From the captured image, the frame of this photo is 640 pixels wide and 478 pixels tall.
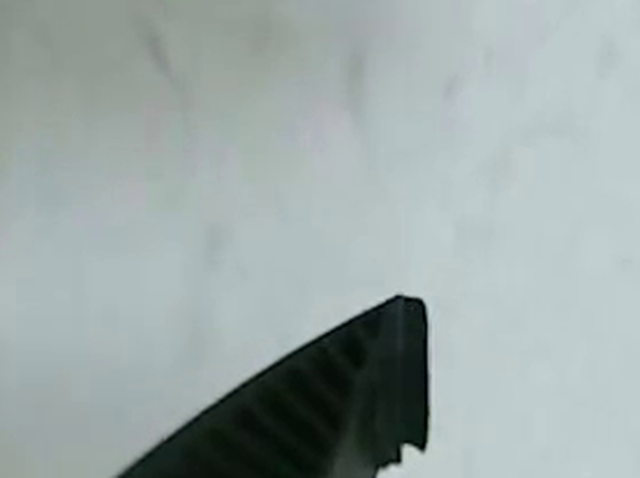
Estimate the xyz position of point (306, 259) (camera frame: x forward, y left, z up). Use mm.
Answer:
(202, 3, -4)

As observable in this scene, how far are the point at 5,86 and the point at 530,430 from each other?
117 millimetres

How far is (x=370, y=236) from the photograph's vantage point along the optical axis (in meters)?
0.202

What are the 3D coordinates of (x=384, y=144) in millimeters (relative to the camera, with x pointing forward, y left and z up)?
(202, -12, 18)

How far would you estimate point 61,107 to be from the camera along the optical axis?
0.200 metres

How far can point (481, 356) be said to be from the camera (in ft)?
0.666

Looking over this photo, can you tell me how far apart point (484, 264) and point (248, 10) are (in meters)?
0.067

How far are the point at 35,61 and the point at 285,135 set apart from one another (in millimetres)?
46

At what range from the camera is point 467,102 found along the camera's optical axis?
203mm

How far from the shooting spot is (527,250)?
0.203 metres

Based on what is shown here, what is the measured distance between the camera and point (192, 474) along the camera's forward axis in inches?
4.08

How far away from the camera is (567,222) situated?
204mm

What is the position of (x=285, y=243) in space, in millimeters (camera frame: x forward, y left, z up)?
(201, 6, -1)

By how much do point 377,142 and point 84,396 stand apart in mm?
71

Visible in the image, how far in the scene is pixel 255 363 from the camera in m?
0.201

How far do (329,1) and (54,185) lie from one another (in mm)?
61

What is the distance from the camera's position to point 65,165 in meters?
0.200
